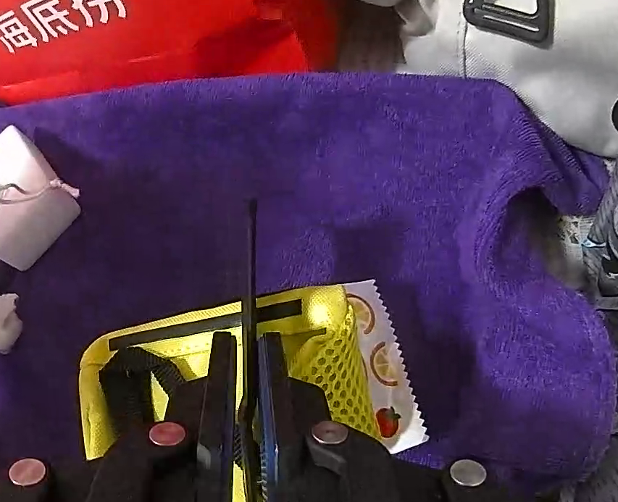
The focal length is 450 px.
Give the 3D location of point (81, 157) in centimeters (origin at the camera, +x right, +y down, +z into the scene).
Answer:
(-12.6, -5.2, 22.3)

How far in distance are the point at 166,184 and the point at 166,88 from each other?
47mm

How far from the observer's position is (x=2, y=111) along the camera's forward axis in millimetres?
237

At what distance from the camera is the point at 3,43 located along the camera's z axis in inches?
7.32

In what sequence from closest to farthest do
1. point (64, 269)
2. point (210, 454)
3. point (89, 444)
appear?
point (210, 454) → point (89, 444) → point (64, 269)

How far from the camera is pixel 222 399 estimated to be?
0.089 metres

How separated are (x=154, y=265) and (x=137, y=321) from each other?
0.088 feet

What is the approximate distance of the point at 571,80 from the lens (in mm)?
134

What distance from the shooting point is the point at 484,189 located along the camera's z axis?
134mm

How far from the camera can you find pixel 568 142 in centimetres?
15.4

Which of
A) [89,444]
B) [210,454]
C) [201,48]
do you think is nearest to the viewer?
[210,454]

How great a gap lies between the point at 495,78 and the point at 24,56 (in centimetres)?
23.8

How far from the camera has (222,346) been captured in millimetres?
110

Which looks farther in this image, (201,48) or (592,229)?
(201,48)

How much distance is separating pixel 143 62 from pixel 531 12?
17.2 cm

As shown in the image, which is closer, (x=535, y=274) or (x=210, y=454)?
(x=210, y=454)

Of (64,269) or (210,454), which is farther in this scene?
(64,269)

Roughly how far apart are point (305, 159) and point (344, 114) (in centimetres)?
2.6

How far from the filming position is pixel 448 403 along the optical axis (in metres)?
0.135

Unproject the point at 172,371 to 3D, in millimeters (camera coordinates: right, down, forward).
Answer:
(-45, 42, 142)

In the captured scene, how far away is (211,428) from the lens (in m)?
0.079

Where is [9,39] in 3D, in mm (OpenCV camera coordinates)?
(-159, -116, 182)

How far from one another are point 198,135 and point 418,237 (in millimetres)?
113
